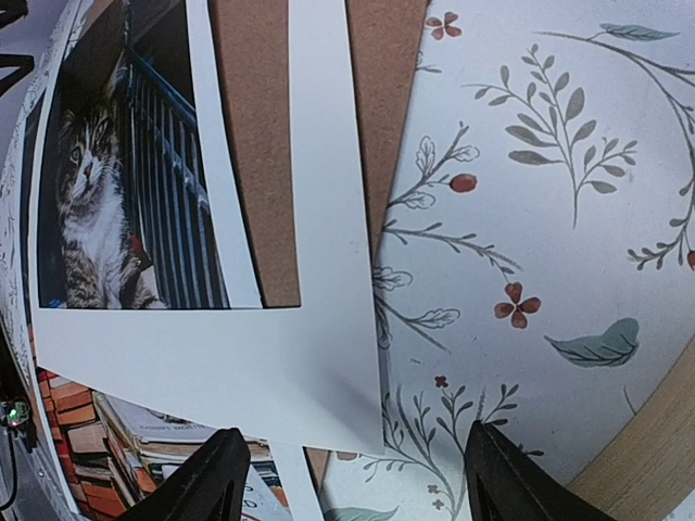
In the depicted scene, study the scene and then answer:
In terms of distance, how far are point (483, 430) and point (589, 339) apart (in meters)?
0.039

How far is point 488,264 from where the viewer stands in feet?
0.327

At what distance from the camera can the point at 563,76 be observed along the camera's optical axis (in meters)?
0.090

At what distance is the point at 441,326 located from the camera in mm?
105

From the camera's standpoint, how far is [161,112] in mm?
155

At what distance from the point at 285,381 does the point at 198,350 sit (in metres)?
0.044

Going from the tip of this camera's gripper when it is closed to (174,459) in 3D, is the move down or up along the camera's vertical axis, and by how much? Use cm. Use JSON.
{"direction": "down", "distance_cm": 4.7}

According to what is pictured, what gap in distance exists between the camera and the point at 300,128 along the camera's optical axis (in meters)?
0.122

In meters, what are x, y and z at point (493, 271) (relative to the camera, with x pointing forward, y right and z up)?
(0.099, 0.041, -0.004)

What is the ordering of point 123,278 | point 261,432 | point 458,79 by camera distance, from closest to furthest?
1. point 458,79
2. point 261,432
3. point 123,278

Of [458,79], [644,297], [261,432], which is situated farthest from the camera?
[261,432]

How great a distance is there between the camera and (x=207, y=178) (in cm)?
13.9

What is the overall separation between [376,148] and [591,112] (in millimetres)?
68

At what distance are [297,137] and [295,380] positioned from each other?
84 millimetres

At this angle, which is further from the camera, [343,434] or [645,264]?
[343,434]

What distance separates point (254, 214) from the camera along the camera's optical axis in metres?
0.130

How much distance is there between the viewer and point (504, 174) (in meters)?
0.098

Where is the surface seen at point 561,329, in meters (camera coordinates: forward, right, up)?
(0.091, 0.059, -0.020)

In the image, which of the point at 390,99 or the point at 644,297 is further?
the point at 390,99

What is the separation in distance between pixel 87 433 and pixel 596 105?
321mm

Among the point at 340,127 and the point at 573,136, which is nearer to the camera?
the point at 573,136

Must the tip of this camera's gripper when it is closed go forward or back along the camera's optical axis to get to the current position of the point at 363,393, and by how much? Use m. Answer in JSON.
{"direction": "forward", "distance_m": 0.018}

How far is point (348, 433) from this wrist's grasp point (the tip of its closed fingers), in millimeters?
21

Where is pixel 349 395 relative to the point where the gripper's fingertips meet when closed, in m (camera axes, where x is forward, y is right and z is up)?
(0.019, -0.001, 0.009)

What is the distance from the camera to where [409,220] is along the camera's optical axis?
10.9 cm

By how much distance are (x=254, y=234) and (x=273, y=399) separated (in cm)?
6.0

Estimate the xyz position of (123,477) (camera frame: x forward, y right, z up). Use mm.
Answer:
(174, -142, -137)
